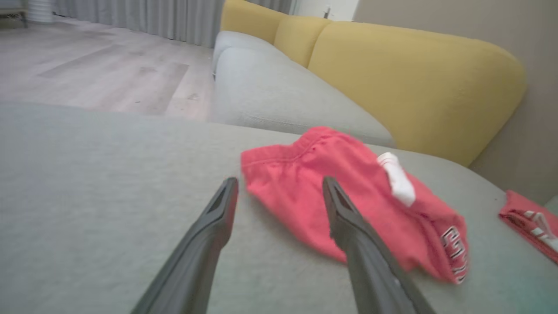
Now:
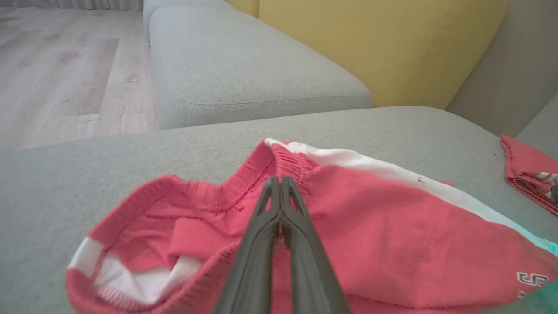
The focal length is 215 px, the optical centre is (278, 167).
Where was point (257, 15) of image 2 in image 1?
[306, 66]
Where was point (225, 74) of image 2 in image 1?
[276, 101]
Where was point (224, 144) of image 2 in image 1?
[272, 138]
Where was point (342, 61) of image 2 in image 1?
[373, 111]
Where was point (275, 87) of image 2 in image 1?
[313, 117]
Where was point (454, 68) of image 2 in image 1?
[474, 131]
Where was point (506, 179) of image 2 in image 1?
[499, 215]
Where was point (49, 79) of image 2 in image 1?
[128, 83]
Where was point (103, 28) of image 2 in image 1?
[178, 55]
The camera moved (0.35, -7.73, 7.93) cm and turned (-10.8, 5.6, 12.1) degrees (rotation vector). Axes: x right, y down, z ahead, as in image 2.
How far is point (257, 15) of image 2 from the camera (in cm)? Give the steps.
Match in image 1: (306, 66)
Lens distortion: small
Without the rotation = (306, 66) rotated by (10.8, -5.6, -12.1) degrees = (258, 10)
Shift in y = 10 - 15 = -5 px, too small to triangulate
Estimated depth ~ 130.9 cm
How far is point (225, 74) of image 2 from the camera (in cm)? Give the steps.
Match in image 1: (276, 101)
Lens distortion: small
Without the rotation = (276, 101) rotated by (10.8, -5.6, -12.1) degrees = (234, 57)
Shift in y = 57 - 74 = -17 px
Pixels from centre = 57 - 167 = -110 px
Depth = (focal length * move down - pixels from centre * move ahead) / shift = (215 * (-7.73) - (-110) * 7.93) / (-17) = (-1661.95 - (-872.3)) / (-17) = -789.65 / (-17) = 46.4 cm
